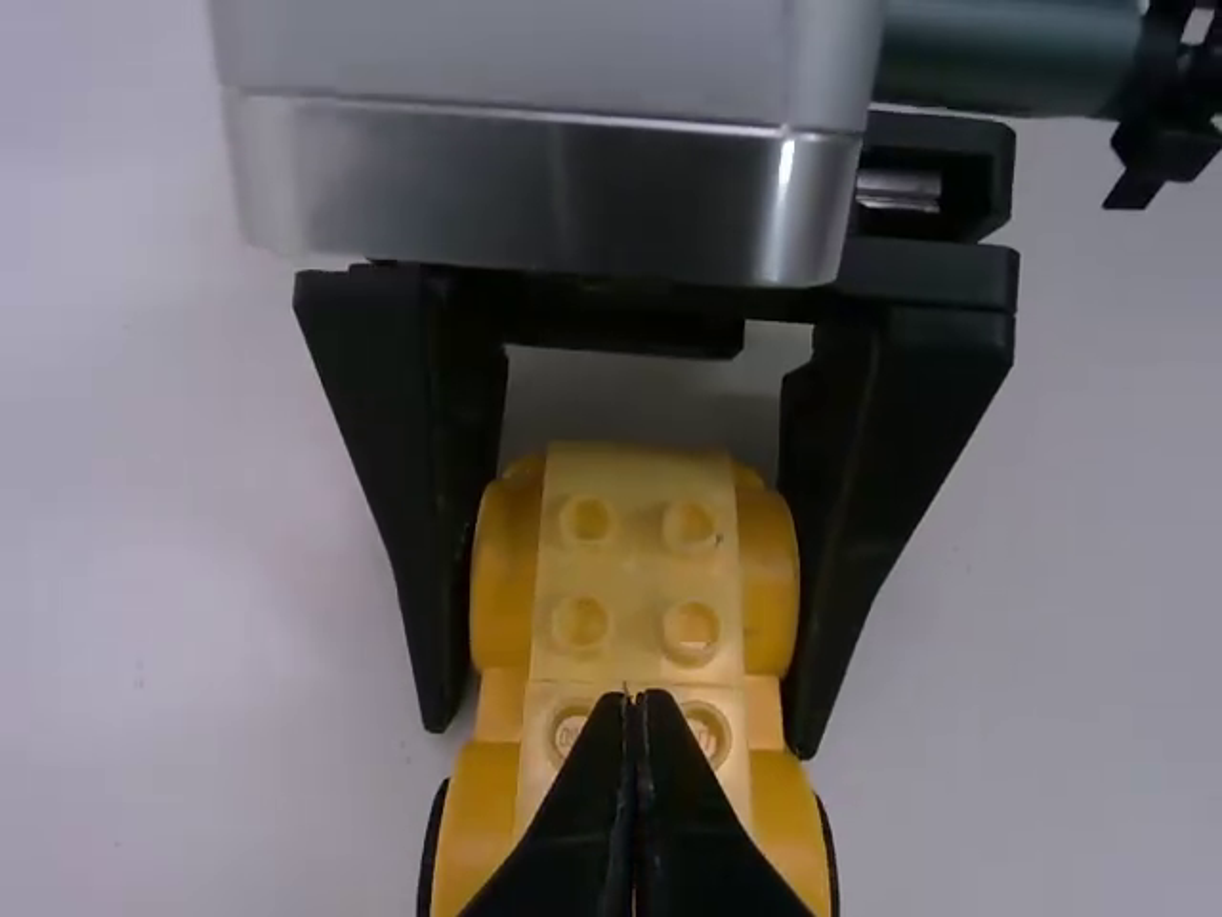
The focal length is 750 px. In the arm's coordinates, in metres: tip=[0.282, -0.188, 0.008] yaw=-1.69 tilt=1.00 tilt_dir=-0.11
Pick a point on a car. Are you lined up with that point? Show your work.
Car: pixel (634, 575)
Going straight down, the gripper lands at: (633, 790)
Gap right in the image ≈ 0.000 m
Gap up in the image ≈ 0.026 m
Image right, in the arm's axes = (cos(yaw), sin(yaw)) = (cos(-1.69), sin(-1.69)) = (-0.119, -0.993)
Image up, in the arm's axes = (-sin(yaw), cos(yaw)) = (0.993, -0.119)
Move = gap right * image right + gap up * image up = 0.000 * (-0.119, -0.993) + 0.026 * (0.993, -0.119) = (0.026, -0.003) m
New position = tip + move = (0.282, -0.188) + (0.026, -0.003) = (0.308, -0.191) m
Length of the move = sqrt(0.026^2 + (-0.003)^2) = 0.026 m
Lined up (within 0.02 m)? 0.026 >= 0.02, so no
